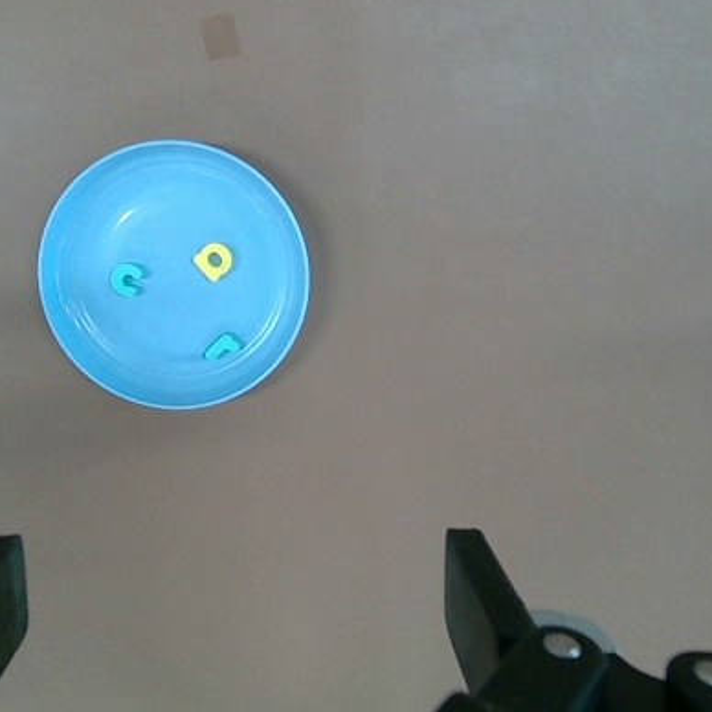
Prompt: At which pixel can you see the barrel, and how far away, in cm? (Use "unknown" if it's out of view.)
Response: unknown

